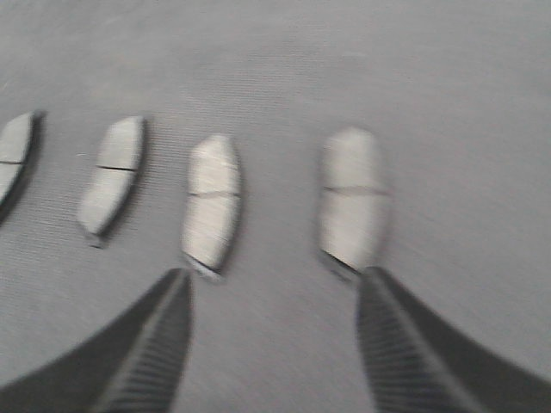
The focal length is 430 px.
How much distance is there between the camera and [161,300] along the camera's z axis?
0.10 m

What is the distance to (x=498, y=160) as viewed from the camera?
293 mm

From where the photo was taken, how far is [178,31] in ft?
1.33

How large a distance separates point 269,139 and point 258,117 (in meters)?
0.02

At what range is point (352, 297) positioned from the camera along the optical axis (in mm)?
281

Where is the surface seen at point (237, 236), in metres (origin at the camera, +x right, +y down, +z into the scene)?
(-0.027, 0.032, 0.315)

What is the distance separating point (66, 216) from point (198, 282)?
133mm

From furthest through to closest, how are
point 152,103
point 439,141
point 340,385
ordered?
1. point 152,103
2. point 439,141
3. point 340,385

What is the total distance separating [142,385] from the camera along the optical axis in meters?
0.08

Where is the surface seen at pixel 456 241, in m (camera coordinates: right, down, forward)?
(0.119, 0.032, 0.279)

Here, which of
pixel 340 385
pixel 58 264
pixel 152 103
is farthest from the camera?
pixel 152 103

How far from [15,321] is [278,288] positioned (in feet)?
0.68

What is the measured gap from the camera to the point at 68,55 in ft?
1.40

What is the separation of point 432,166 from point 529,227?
0.233 ft

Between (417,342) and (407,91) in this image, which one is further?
(407,91)

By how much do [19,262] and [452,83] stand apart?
0.37 meters

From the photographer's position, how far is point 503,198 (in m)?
0.28

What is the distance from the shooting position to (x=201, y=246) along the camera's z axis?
12.01 inches

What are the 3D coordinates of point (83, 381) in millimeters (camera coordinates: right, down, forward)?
(-30, 30, 67)

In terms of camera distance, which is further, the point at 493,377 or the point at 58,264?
the point at 58,264

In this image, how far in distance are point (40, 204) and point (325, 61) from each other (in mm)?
269

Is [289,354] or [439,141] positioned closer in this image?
[289,354]

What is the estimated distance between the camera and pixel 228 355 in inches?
11.23
